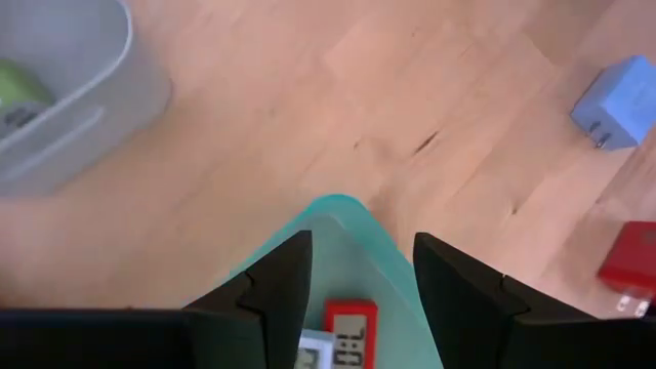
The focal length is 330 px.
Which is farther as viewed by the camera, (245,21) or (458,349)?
(245,21)

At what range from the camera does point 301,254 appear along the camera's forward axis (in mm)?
87

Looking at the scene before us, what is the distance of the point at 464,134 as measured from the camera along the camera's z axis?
0.253 metres

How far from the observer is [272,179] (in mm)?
228

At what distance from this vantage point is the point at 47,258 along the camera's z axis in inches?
8.03

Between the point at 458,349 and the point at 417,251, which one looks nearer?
the point at 458,349

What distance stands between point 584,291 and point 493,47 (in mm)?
209

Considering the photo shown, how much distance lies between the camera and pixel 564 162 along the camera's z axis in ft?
0.872

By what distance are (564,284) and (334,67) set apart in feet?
0.811

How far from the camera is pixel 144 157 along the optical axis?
0.215 metres

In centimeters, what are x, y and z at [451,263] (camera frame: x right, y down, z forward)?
(2.9, 1.8, 8.0)

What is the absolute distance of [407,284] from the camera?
0.240m

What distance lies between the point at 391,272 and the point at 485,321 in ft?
0.584

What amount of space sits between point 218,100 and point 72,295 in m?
0.154

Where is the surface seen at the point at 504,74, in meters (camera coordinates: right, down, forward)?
(0.137, -0.090, 0.260)

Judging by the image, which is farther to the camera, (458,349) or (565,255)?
(565,255)

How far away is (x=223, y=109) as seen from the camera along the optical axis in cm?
22.5

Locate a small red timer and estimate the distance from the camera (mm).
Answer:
[347,330], 219 mm
